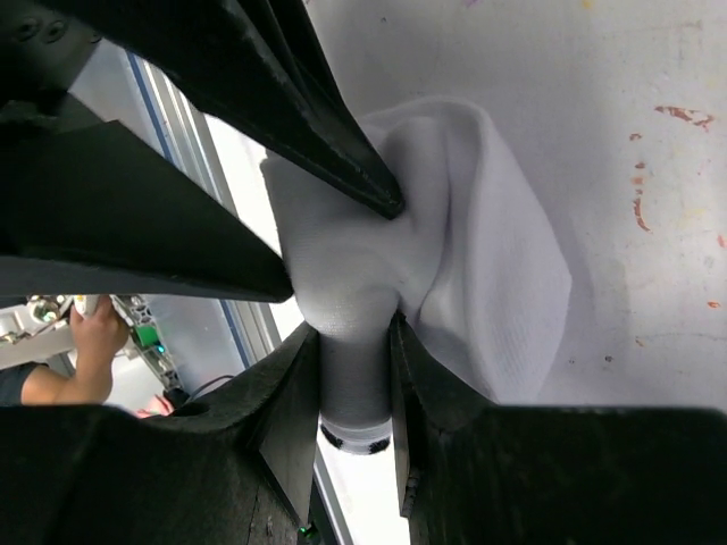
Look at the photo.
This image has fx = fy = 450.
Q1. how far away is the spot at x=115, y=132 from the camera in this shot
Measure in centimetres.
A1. Roughly 11.1 centimetres from the viewpoint.

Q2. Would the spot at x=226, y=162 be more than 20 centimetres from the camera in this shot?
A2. Yep.

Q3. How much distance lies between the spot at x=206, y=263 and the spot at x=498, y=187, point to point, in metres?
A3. Approximately 0.072 metres.

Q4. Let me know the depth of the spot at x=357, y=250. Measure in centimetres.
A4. Looks like 11.7 centimetres.

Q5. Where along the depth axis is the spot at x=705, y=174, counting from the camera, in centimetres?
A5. Roughly 7.6 centimetres.

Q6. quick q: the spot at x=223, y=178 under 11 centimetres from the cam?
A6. Nope.

